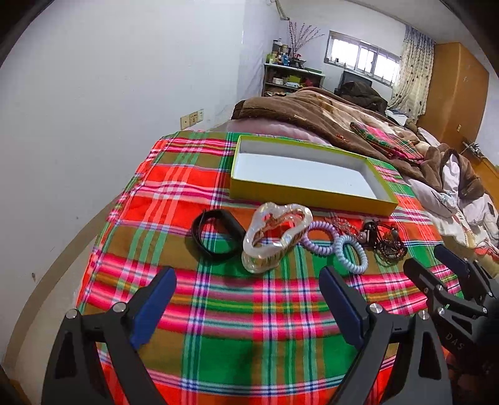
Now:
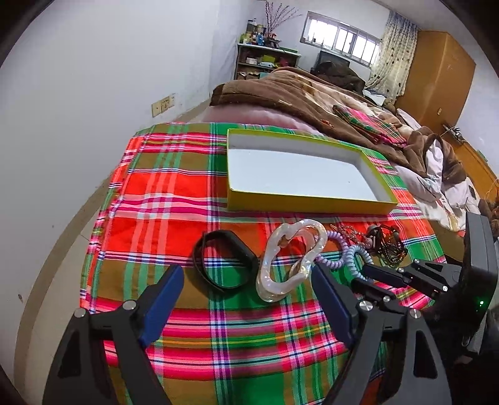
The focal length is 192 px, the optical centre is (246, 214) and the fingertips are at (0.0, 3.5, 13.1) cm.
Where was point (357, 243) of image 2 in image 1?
[348, 234]
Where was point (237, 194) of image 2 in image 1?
[237, 182]
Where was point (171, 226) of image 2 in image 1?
[180, 205]
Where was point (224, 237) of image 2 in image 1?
[221, 216]
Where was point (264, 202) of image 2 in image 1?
[261, 192]
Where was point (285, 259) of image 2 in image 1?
[274, 240]
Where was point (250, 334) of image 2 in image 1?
[229, 299]
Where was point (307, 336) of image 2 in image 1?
[285, 312]
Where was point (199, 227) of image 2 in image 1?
[203, 208]
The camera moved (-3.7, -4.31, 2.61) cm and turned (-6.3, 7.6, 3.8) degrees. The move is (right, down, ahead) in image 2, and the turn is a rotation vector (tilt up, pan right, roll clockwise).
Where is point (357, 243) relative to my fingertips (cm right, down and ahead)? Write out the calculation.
Match in image 1: (348, 234)
Lens distortion: too large to triangulate
Estimated depth ≈ 21.2 cm
Right of the camera ≈ 14.0 cm
Down from the camera ≈ 3.7 cm
Offset = (right, down, depth) − fingertips = (14.0, 3.7, 21.2) − (0.0, 3.5, 13.1) = (14.0, 0.2, 8.1) cm
Would the fingertips close on that exact spot? no
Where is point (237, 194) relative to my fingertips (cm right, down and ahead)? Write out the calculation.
Match in image 1: (237, 182)
Lens distortion: small
Without the rotation = (237, 182) rotated by (6.3, -7.6, -3.8) degrees = (208, 161)
Disparity in y = 161 − 194 = -33 px
Pixels from centre = 161 − 214 = -53 px
Depth = (focal length × move down − pixels from centre × move ahead) / disparity = (192 × (-4.31) − (-53) × 2.61) / (-33) = (-827.52 − (-138.33)) / (-33) = -689.19 / (-33) = 20.9 cm
Right of the camera = (x − centre x) × depth / focal length = (237 − 246) × 20.9 / 192 = -1.0 cm
Down from the camera = (y − centre y) × depth / focal length = (194 − 214) × 20.9 / 192 = -2.2 cm
Offset = (right, down, depth) − fingertips = (-1.0, -2.2, 20.9) − (0.0, 3.5, 13.1) = (-1.0, -5.7, 7.8) cm
Would the fingertips close on that exact spot? no
